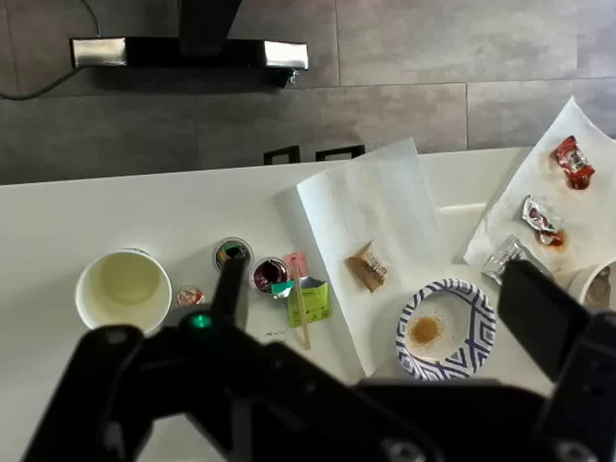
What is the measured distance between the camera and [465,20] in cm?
153.8

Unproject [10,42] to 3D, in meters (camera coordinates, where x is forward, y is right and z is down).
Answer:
(1.199, -0.782, -0.497)

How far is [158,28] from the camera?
129.3 centimetres

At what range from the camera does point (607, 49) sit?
1.694 metres

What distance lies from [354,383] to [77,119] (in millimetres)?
1061

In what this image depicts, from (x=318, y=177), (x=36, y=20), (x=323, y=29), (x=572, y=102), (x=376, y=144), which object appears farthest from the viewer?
(x=376, y=144)

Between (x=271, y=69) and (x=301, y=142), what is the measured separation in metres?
0.232

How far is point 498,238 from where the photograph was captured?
2.285 feet

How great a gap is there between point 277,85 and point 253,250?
3.075 feet

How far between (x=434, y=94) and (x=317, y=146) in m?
0.424

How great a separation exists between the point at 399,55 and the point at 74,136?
39.31 inches

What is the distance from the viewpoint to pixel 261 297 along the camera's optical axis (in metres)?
0.601

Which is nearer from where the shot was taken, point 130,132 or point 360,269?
point 360,269

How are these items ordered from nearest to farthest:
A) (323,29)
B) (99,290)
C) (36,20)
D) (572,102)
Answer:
(99,290) → (572,102) → (36,20) → (323,29)

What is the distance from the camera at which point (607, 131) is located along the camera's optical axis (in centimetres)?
173.8

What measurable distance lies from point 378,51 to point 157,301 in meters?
1.223

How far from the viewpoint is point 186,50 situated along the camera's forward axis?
118.0cm

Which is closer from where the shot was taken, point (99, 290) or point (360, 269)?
point (99, 290)

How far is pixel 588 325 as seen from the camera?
12.2 centimetres

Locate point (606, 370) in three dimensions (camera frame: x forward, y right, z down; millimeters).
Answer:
(95, 58, 27)

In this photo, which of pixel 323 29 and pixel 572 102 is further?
pixel 323 29

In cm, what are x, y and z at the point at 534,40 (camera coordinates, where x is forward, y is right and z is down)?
(161.4, 75.2, -63.7)

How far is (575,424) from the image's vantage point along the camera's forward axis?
3.03 inches
